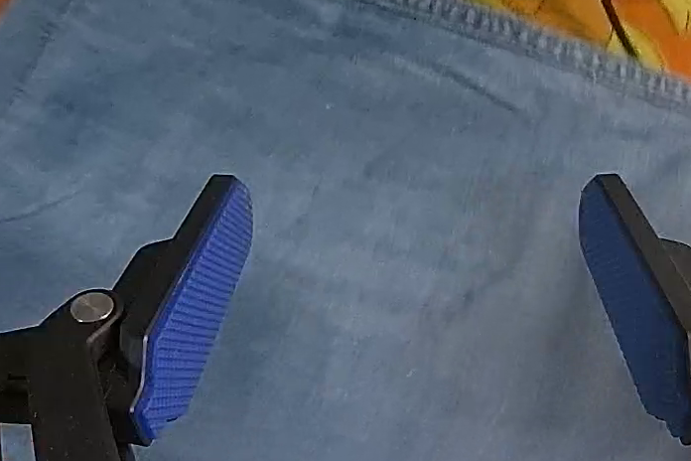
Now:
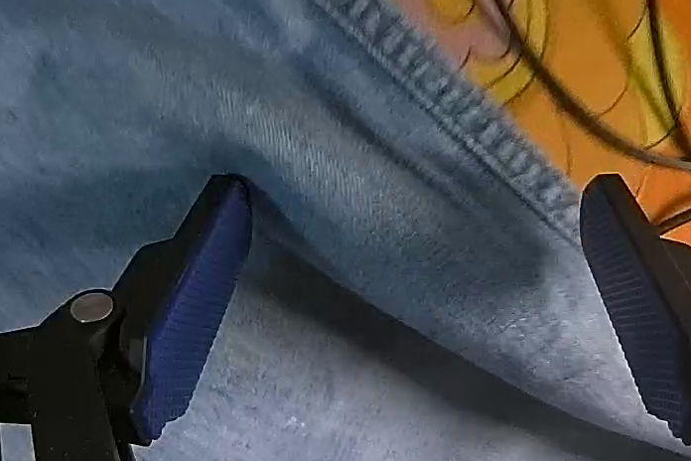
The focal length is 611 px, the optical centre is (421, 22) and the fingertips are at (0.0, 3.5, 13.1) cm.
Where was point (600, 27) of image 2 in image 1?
[581, 46]
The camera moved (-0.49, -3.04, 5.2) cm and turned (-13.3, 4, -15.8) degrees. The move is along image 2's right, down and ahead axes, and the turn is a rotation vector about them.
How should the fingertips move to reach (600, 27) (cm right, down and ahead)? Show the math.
In image 1: (581, 46)
Lens distortion: small
Without the rotation = (581, 46) rotated by (13.3, -4, 15.8) degrees = (545, -58)
Shift in y = -58 - 27 = -85 px
Pixels from centre = -58 - 22 = -80 px
Depth = (focal length * move down - pixels from centre * move ahead) / shift = (611 * (-3.04) - (-80) * 5.2) / (-85) = (-1857.44 - (-416)) / (-85) = -1441.44 / (-85) = 17.0 cm
Right of the camera: about 5.1 cm
Down from the camera: about 0.1 cm
Offset = (right, down, depth) - fingertips = (5.1, 0.1, 17.0) - (0.0, 3.5, 13.1) = (5.1, -3.4, 3.9) cm
Would closing now pinch that exact spot? no
